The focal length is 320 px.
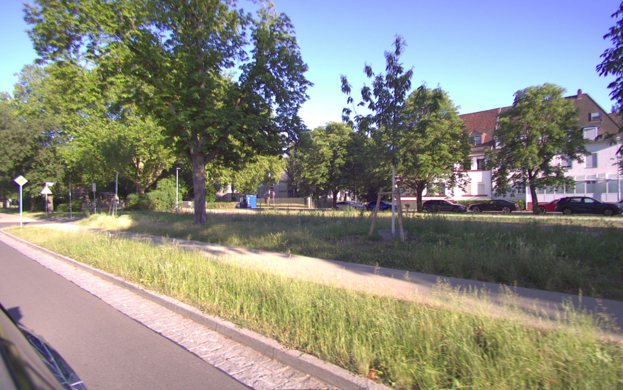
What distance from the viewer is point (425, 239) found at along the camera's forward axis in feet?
28.7

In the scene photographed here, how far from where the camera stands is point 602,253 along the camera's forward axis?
20.0ft

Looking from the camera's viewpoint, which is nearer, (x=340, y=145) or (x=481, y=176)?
(x=340, y=145)

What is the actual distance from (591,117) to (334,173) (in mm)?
30757

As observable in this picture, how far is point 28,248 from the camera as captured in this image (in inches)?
460

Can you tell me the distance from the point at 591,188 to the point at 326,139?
29.0 m

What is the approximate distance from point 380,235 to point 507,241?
9.81 ft

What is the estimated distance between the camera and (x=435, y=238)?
817cm

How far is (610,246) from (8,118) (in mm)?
39737

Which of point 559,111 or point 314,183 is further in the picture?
point 314,183

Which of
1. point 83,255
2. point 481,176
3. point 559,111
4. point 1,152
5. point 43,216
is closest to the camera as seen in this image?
point 83,255

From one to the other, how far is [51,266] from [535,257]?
10.8 m

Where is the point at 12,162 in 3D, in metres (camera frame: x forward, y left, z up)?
(29.83, 27.12, 2.84)

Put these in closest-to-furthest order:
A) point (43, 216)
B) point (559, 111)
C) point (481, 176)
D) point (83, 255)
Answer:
1. point (83, 255)
2. point (559, 111)
3. point (43, 216)
4. point (481, 176)

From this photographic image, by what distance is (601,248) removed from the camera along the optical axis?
6.33m

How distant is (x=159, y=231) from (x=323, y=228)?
7.86m

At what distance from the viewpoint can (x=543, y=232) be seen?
861 centimetres

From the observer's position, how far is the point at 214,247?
9812mm

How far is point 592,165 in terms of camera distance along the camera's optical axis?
35.9 m

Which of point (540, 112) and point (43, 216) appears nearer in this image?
point (540, 112)

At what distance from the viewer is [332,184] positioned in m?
38.1

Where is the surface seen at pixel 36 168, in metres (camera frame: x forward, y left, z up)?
(35.02, 29.20, 2.62)

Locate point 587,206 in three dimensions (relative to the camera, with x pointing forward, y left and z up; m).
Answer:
(27.23, -23.59, -1.04)
